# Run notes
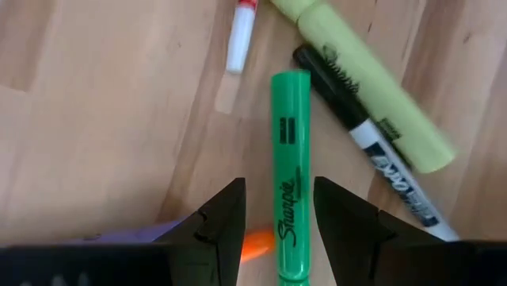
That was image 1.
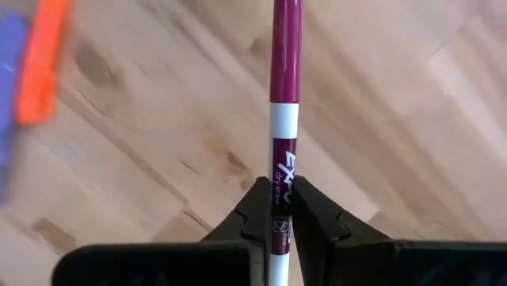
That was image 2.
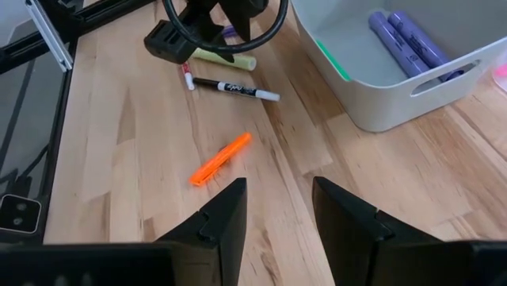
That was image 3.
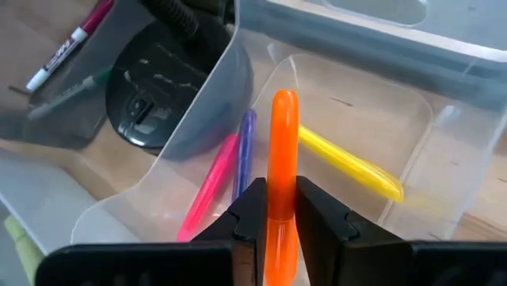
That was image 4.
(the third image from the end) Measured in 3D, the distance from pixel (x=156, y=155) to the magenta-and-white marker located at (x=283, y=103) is 117 mm.
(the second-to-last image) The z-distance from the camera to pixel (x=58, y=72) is 510 mm.
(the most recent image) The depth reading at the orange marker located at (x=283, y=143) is 99 mm.
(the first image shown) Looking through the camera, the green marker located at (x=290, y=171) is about 113 mm away.
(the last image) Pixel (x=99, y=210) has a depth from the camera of 132 mm.
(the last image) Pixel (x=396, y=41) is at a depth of 156 mm.
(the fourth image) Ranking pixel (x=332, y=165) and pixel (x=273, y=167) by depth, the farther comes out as pixel (x=332, y=165).
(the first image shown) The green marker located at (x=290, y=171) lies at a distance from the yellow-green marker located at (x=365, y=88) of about 51 mm.
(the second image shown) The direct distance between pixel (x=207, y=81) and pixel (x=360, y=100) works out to 105 mm.
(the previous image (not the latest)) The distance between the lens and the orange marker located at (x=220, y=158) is 294 mm.
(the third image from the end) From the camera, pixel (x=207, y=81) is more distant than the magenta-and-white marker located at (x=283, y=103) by 81 mm.
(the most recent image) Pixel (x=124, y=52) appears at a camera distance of 228 mm.
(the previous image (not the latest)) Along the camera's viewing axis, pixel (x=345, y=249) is 75 mm out.
